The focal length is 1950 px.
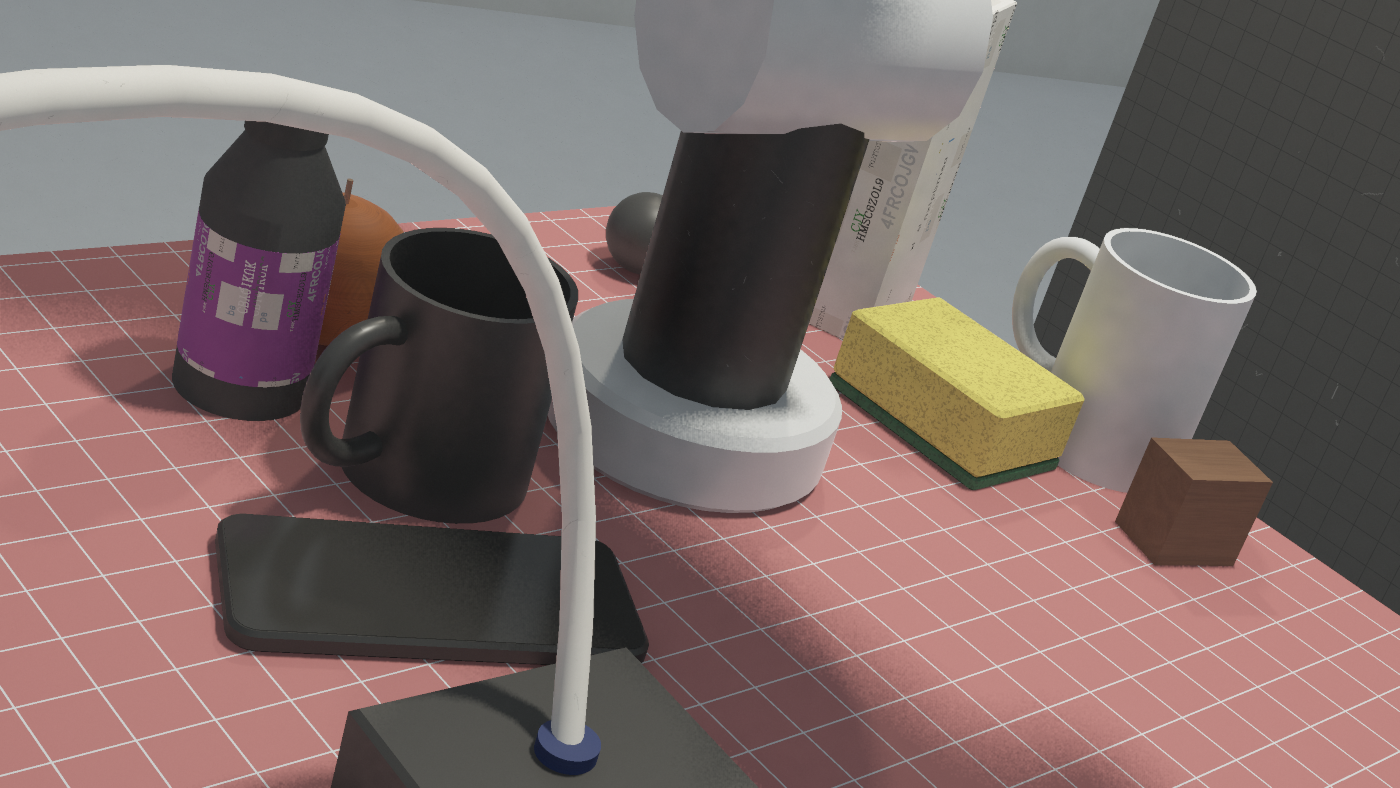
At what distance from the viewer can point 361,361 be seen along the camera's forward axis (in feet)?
2.317

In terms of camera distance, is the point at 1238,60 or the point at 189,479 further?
the point at 1238,60

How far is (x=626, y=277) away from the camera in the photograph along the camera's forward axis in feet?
3.074

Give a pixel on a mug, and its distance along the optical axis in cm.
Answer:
(1136,343), 84.7 cm

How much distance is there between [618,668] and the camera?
60.3 cm

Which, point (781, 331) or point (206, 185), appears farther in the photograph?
point (781, 331)

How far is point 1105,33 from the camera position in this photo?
479.7 cm

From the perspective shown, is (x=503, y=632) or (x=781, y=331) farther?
(x=781, y=331)

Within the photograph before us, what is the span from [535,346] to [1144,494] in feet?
0.967

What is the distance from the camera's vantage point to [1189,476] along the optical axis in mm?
808

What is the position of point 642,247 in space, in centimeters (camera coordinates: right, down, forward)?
(-2.7, -6.9, 92.0)

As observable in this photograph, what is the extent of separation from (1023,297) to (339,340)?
0.376 m

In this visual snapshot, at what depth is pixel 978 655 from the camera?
28.65 inches

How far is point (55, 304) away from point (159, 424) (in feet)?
0.301

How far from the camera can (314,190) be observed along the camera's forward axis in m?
0.703

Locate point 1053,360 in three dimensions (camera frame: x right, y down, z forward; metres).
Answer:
(0.166, -0.016, 0.915)

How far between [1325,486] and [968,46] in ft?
1.960

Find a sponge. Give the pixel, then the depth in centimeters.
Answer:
[956,391], 83.8 centimeters

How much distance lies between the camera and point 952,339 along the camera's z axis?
876 mm
